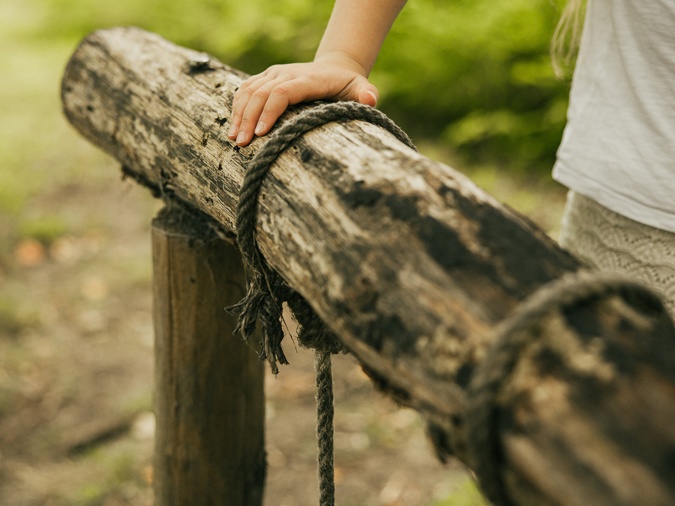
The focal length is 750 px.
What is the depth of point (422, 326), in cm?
55.2
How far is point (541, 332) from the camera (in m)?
0.503
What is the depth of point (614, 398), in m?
0.475
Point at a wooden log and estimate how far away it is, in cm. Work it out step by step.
Position in the image: (325, 214)
Edge pixels: (73, 58), (502, 318)
Apparent size = √((502 - 73)² + (318 - 58)²) = 502 px
Real size ≈ 42.0 cm
Depth = focal length · real size / apparent size = 750 · 42.0 / 502 = 62.7 cm
